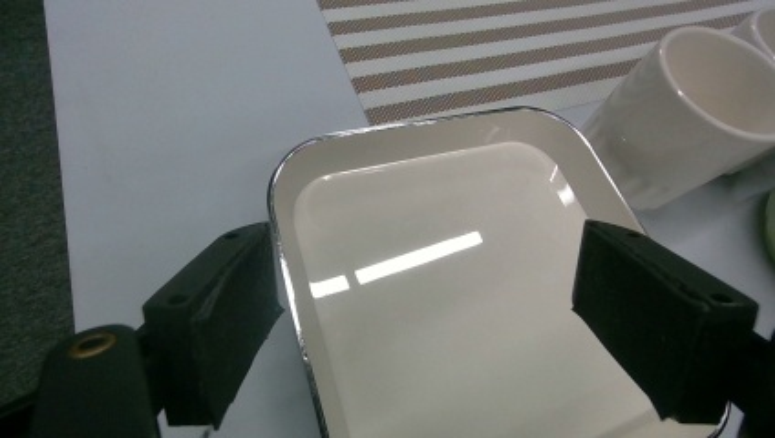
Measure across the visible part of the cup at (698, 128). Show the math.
Physical size ~ 6.2 cm
Edge pixels: (649, 51), (725, 171)
Size in pixels = sqrt((725 - 649)**2 + (171 - 51)**2) = 142 px
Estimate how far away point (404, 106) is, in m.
0.218
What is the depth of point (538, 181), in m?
0.206
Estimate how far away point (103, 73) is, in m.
0.195
